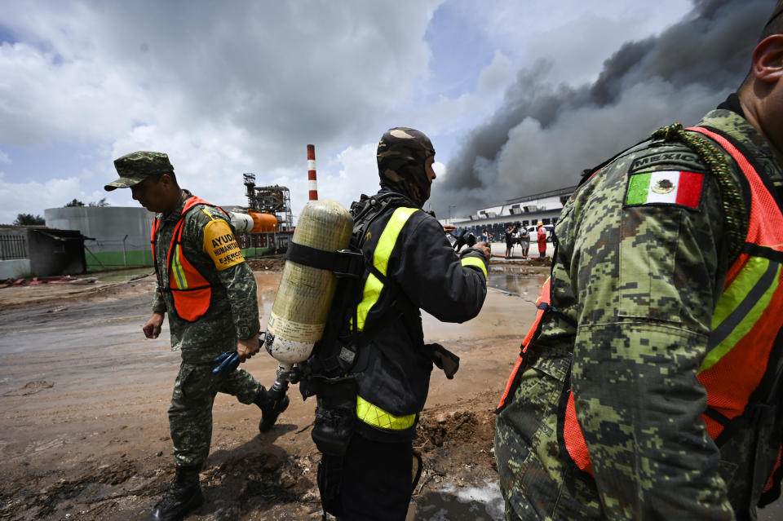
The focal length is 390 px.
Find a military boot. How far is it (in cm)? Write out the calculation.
Position in the image: (270, 408)
Opposite edges: (263, 433), (273, 389)
Size in pixels = √((273 - 263)² + (433 - 389)²) = 45 px
Physical size ≈ 25.9 cm
Distance = focal length · physical size / size in pixels = 390 · 25.9 / 45 = 224.5 cm
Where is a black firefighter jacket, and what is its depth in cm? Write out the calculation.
Position in the image: (400, 334)
Opposite edges: (382, 439), (431, 215)
Size in pixels = √((431 - 382)² + (439 - 215)²) = 229 px
Physical size ≈ 71.1 cm
Distance = focal length · physical size / size in pixels = 390 · 71.1 / 229 = 121.1 cm
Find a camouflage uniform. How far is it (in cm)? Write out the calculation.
Position in the image: (204, 335)
Opposite edges: (204, 205), (204, 460)
Size in pixels = 460 - 205 = 255 px
Physical size ≈ 115.7 cm
Distance = focal length · physical size / size in pixels = 390 · 115.7 / 255 = 177.0 cm
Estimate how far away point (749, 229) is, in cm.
71.5
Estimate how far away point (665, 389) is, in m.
0.690
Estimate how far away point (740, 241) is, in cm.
71.7
